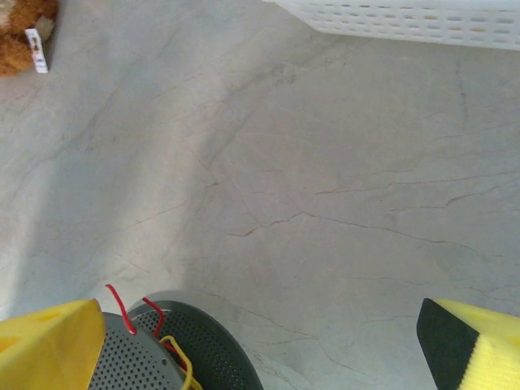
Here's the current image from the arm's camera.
The perforated disc seen at (132,363) right or left of gripper? left
Looking at the picture, would you say the perforated disc seen at (132,363) is left or right of the white basket seen at (486,23)? left
Assuming the perforated disc seen at (132,363) stays put, should the white basket seen at (486,23) be carried down or up in the picture to reach it? down
